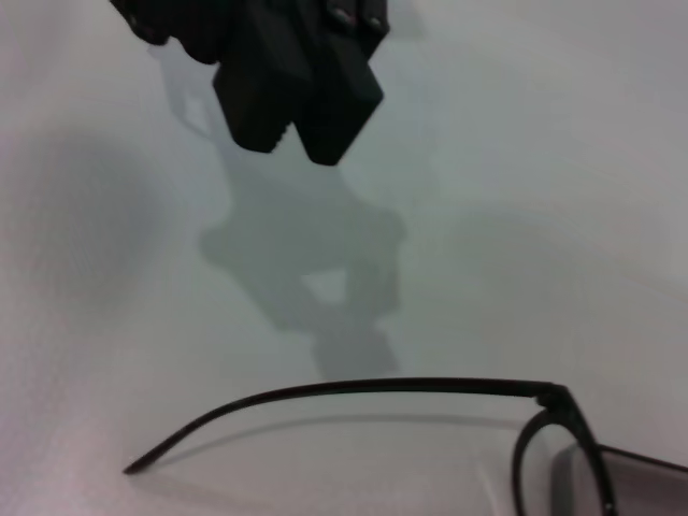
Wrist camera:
Estimate the camera's range to the spot at pixel (16,375). Report lengths in centimetres.

22.7 centimeters

Need to know the nearer one: the spot at pixel (653,340) or the spot at pixel (84,220).

The spot at pixel (84,220)

What depth would a depth sensor at the camera report for the spot at pixel (344,238)? Report lengths in centimetres.

29.5 centimeters

is the spot at pixel (163,97) nearer to camera compared to the spot at pixel (598,122)

Yep

The spot at pixel (172,143) is how far from the camera? Report lengths in centimetres.

29.6 centimeters

Straight-line distance, the spot at pixel (172,143) to the spot at pixel (598,122)? Report lengths in centimetres.

25.3 centimeters

